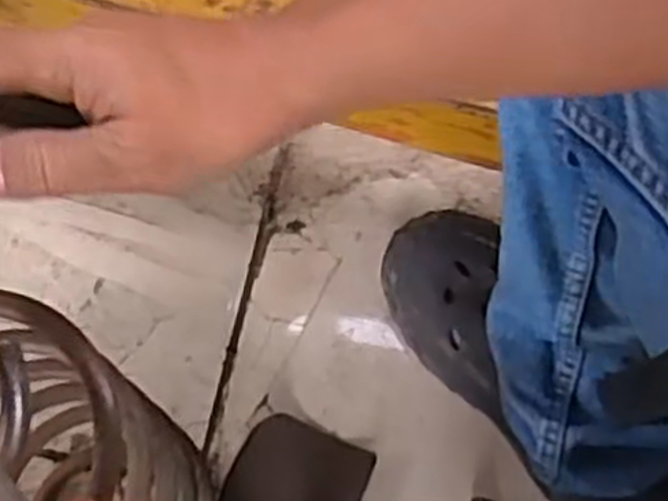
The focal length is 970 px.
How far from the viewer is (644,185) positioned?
422 millimetres

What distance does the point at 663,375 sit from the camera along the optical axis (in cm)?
43.6

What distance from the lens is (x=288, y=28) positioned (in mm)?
348

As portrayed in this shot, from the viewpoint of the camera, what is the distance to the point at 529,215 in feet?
1.78

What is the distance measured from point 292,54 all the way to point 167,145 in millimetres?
56

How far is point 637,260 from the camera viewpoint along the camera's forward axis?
0.45 metres

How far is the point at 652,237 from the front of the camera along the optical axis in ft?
1.42

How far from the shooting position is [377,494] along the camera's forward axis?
69.8cm

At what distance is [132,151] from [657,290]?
0.25 m

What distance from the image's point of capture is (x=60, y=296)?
2.487 ft

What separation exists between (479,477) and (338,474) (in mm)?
99

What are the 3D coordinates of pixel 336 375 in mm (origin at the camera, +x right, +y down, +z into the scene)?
(1, 92, 737)

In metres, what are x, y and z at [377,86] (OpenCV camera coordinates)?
(0.016, -0.061, 0.355)

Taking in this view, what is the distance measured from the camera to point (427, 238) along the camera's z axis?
0.72m

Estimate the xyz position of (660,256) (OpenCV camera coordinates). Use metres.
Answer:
(0.143, 0.002, 0.434)

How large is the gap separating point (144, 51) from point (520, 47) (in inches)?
5.41
